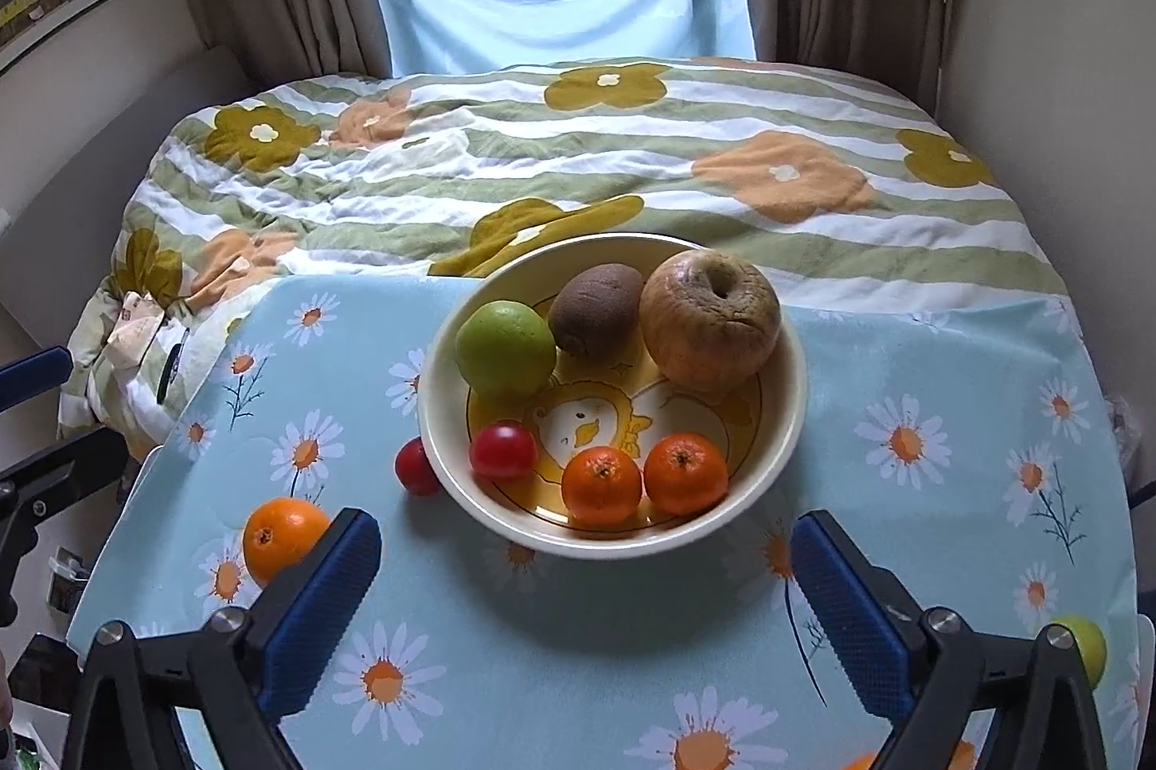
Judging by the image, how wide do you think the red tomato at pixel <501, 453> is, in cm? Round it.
3 centimeters.

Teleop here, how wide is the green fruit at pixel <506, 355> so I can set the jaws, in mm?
53 millimeters.

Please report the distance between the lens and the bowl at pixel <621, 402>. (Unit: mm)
264 millimeters.

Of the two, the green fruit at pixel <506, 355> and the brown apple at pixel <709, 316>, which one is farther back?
The green fruit.

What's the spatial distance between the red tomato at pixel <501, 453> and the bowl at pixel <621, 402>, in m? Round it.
0.07 meters.

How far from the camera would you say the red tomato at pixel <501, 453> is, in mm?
228 millimeters.

